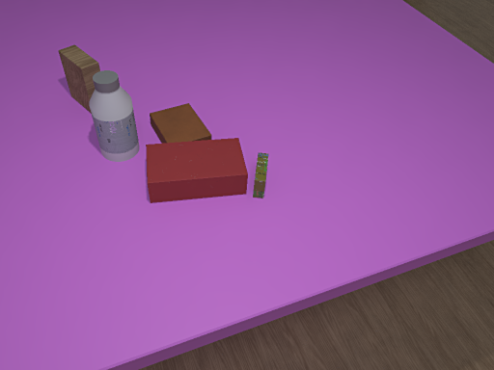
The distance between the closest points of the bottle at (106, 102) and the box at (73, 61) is 6.4 cm.
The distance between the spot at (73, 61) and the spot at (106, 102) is 13.1 cm.
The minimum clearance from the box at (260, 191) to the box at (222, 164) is 0.9 cm.
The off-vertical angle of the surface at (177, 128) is 90 degrees.
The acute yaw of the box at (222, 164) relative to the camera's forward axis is 76 degrees.
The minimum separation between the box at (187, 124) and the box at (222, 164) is 0.7 cm.
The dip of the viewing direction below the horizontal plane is 47 degrees.
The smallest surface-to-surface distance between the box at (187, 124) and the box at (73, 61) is 7.9 cm.
